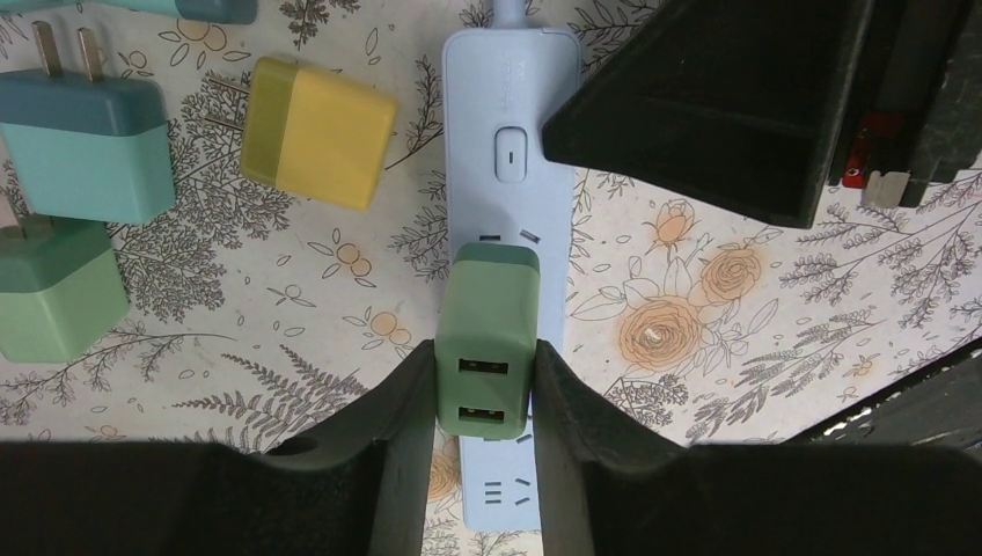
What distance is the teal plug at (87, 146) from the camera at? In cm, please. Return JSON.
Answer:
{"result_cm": 16}
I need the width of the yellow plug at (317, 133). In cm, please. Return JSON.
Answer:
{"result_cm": 4}
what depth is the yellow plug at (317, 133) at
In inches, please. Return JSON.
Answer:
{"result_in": 6}
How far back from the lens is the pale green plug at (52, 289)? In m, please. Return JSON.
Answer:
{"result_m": 0.17}
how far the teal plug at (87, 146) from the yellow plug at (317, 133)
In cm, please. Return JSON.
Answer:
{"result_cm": 7}
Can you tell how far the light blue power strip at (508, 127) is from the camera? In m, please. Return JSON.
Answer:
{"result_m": 0.16}
